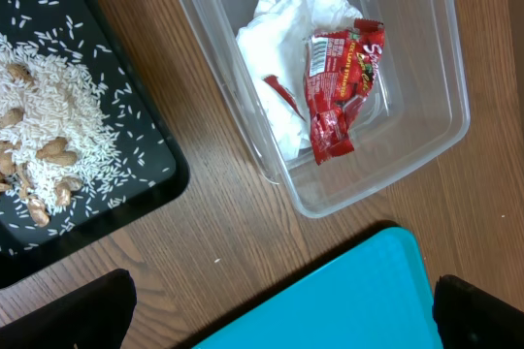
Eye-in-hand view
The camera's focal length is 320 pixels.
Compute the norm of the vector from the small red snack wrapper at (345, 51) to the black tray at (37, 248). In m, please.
0.319

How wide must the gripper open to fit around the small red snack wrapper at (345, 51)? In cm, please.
6.1

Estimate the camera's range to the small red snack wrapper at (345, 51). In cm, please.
26.7

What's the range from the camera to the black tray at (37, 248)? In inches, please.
10.8

